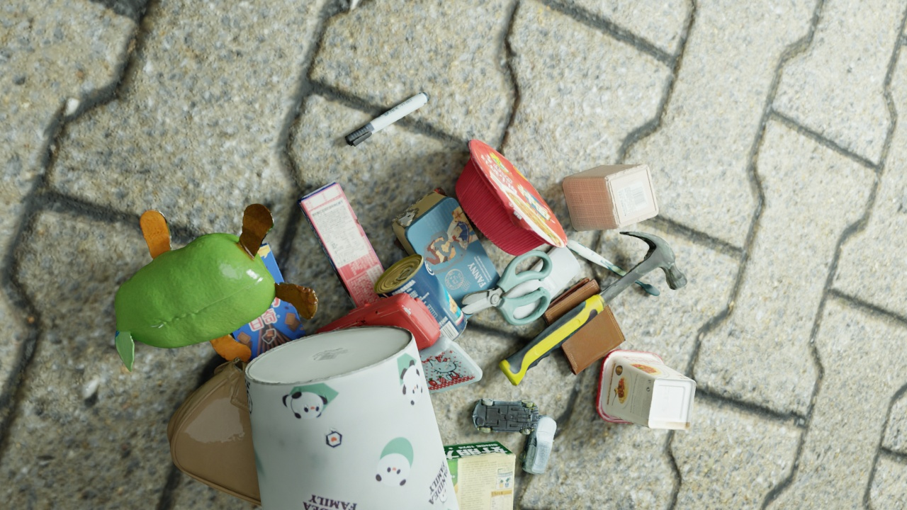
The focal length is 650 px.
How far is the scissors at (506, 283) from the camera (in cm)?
91.1
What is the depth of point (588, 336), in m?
0.994
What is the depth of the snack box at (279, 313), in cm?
84.5
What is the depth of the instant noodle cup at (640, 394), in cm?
100.1
